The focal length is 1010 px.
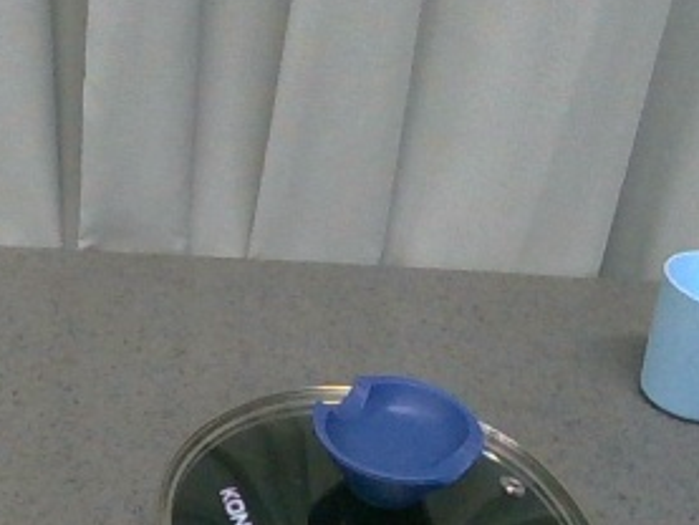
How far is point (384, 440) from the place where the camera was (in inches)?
14.55

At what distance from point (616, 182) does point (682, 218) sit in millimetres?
65

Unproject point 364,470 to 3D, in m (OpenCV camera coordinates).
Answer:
(0.005, 0.070, 0.339)

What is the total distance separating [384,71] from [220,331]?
19.8cm

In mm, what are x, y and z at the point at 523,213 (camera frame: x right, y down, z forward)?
(121, -33, 751)

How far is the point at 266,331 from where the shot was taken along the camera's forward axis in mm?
657

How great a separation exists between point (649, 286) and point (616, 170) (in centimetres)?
9.2

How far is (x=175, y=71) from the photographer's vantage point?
0.66 metres

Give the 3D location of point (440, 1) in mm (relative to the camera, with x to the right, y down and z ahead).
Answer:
(55, -166, 684)

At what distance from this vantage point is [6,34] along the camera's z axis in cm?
63.6

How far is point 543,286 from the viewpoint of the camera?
30.11 inches

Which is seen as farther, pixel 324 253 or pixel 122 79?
pixel 324 253

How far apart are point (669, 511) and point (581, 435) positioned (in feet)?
0.23

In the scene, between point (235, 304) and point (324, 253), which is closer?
point (235, 304)

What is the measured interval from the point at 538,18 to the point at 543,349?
0.21m

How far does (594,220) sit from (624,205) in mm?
35

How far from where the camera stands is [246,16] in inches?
26.22

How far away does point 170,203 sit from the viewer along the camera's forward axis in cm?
71.1

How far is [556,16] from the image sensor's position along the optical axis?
0.69 meters

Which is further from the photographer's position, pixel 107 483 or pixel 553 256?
pixel 553 256

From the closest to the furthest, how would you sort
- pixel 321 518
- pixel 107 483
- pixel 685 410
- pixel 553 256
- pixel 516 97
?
1. pixel 321 518
2. pixel 107 483
3. pixel 685 410
4. pixel 516 97
5. pixel 553 256

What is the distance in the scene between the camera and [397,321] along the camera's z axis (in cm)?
69.2

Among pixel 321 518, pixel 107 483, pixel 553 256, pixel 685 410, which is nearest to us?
pixel 321 518
